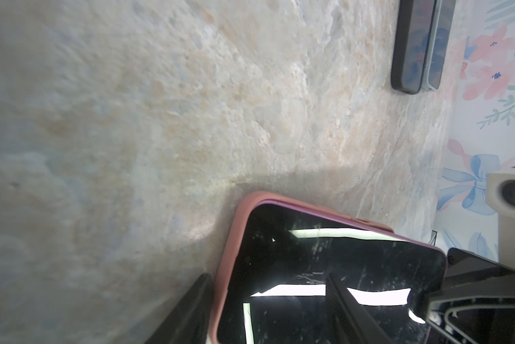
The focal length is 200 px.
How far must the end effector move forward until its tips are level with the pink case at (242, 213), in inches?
Approx. 0.5 inches.

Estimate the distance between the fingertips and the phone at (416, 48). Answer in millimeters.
Around 256 millimeters, I'd say.

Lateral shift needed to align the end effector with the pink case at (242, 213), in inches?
Something like 0.4 inches to the left.

